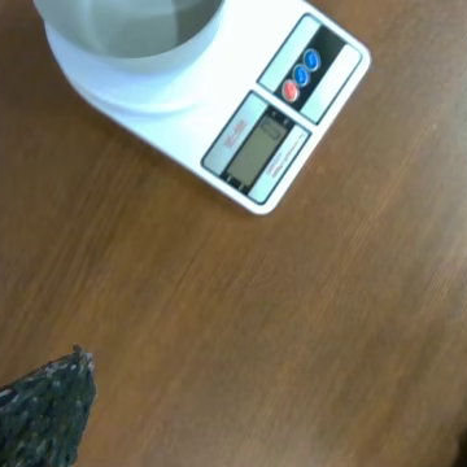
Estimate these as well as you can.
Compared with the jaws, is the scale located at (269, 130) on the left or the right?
Left.
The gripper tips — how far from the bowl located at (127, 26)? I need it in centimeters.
Roughly 28.8 cm.
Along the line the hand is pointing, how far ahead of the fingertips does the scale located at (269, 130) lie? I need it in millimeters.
Roughly 243 mm.
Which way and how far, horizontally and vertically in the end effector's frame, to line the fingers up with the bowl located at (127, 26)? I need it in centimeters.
Left: 11.7 cm, then up: 7.4 cm.
